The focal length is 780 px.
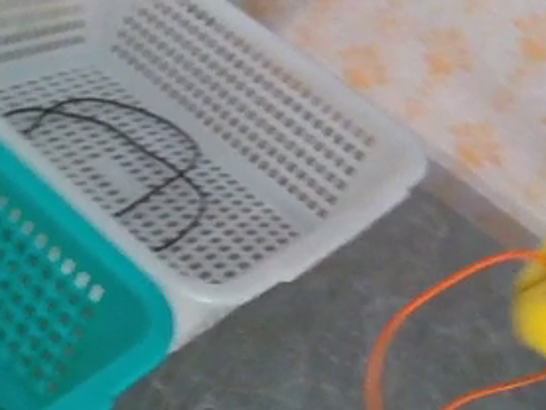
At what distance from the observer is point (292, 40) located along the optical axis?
840 millimetres

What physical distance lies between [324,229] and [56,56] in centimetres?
32.4

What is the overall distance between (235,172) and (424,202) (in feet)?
0.620

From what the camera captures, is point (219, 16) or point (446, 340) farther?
point (219, 16)

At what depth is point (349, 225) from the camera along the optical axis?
463mm

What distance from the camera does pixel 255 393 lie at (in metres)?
0.485

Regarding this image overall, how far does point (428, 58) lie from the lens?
75.4 cm

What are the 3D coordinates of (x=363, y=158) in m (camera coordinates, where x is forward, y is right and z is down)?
(0.582, 0.068, -0.035)

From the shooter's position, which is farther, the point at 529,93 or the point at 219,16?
the point at 529,93

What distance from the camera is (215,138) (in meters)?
0.643

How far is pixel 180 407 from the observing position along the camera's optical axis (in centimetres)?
45.8

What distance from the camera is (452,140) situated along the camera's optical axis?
77.0cm

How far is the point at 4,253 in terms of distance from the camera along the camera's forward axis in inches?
16.32

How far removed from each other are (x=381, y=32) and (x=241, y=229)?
30.0 cm

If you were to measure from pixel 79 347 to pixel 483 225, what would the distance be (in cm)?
44.4

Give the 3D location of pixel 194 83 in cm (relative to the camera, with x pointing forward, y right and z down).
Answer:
(64.8, -6.6, -10.1)

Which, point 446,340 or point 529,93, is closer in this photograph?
point 446,340
